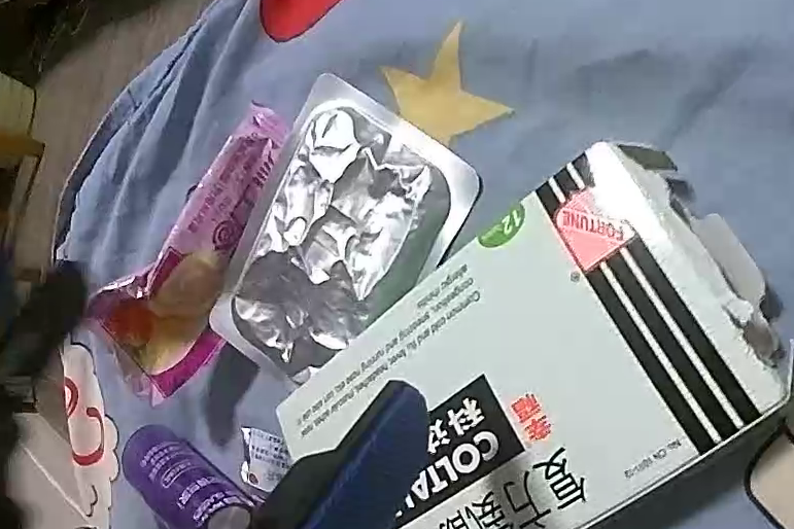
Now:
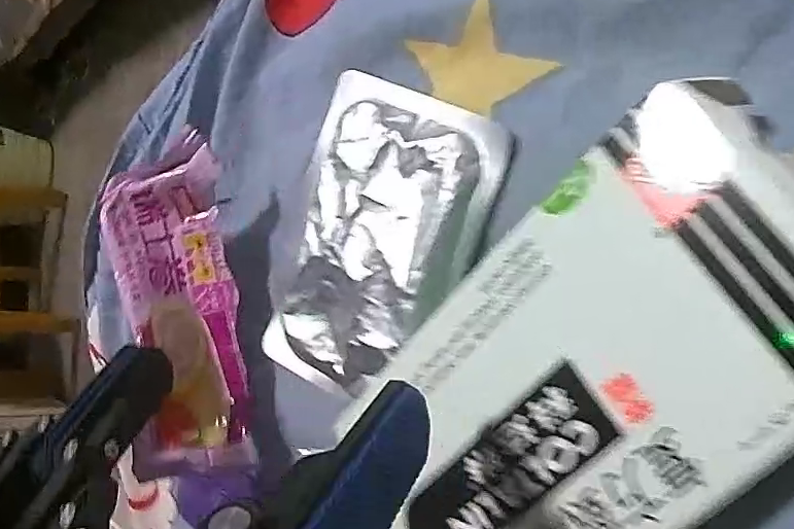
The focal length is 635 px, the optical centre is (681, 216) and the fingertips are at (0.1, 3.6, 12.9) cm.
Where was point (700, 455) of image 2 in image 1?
[589, 476]
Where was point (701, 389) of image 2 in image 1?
[596, 418]
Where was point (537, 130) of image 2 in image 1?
[491, 167]
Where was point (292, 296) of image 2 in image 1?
[246, 282]
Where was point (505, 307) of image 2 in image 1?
[436, 323]
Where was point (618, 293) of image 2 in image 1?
[534, 325]
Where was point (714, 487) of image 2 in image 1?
[599, 506]
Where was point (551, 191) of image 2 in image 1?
[492, 227]
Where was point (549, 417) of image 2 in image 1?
[463, 425]
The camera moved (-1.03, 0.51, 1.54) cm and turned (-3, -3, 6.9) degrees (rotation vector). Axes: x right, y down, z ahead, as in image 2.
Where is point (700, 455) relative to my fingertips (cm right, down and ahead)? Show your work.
Same point in image 1: (589, 476)
Lens distortion: too large to triangulate
Estimated depth ≈ 11.1 cm
Right of the camera ≈ 0.3 cm
Down from the camera ≈ 4.4 cm
Offset = (right, down, depth) − fingertips = (0.3, 4.4, 11.1) − (0.1, 3.6, 12.9) = (0.2, 0.8, -1.8) cm
Between the fingers? yes
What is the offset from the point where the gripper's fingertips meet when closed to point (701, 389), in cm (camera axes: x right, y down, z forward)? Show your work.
Same point in image 1: (596, 418)
Lens distortion: too large to triangulate
Estimated depth ≈ 11.3 cm
Right of the camera = (x − centre x) × depth ÷ focal length = (701 − 681) × 11.3 ÷ 635 = 0.4 cm
Down from the camera = (y − centre y) × depth ÷ focal length = (389 − 216) × 11.3 ÷ 635 = 3.1 cm
Offset = (right, down, depth) − fingertips = (0.4, 3.1, 11.3) − (0.1, 3.6, 12.9) = (0.3, -0.5, -1.6) cm
Between the fingers? yes
